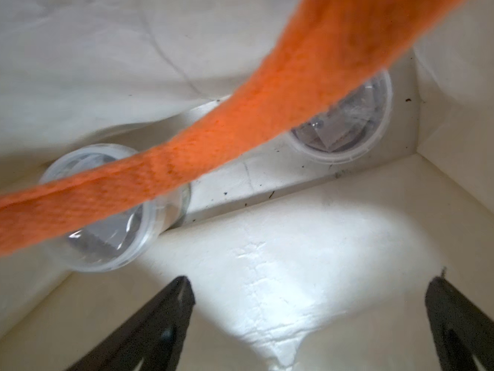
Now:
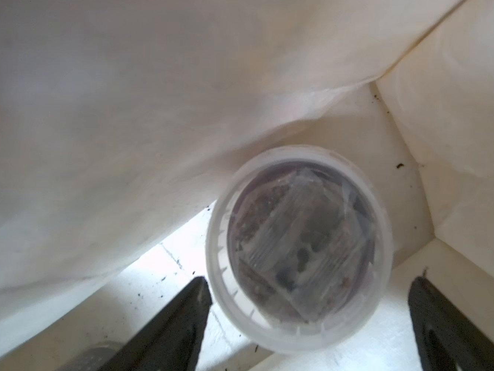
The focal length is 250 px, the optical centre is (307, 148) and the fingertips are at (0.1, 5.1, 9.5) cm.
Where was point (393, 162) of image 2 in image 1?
[404, 97]
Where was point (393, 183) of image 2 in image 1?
[400, 110]
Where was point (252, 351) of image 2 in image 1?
[267, 196]
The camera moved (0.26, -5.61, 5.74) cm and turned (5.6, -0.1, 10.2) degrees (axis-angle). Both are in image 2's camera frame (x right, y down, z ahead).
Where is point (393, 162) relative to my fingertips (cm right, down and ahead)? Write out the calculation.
Match in image 1: (404, 97)
Lens distortion: small, but non-square pixels can throw off triangulation
Estimated depth ≈ 15.8 cm
Right of the camera = (x - centre x) * depth / focal length = (393 - 307) * 15.8 / 250 = 5.4 cm
Down from the camera = (y - centre y) * depth / focal length = (162 - 148) * 15.8 / 250 = 0.9 cm
Offset = (right, down, depth) - fingertips = (5.4, 0.9, 15.8) - (0.1, 5.1, 9.5) = (5.3, -4.2, 6.3) cm
Between the fingers? no
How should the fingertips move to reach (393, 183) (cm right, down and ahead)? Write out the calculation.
Match in image 1: (400, 110)
Lens distortion: small, but non-square pixels can throw off triangulation
Estimated depth ≈ 15.5 cm
Right of the camera ≈ 5.4 cm
Down from the camera ≈ 2.0 cm
Offset = (right, down, depth) - fingertips = (5.4, 2.0, 15.5) - (0.1, 5.1, 9.5) = (5.3, -3.1, 6.0) cm
Between the fingers? no
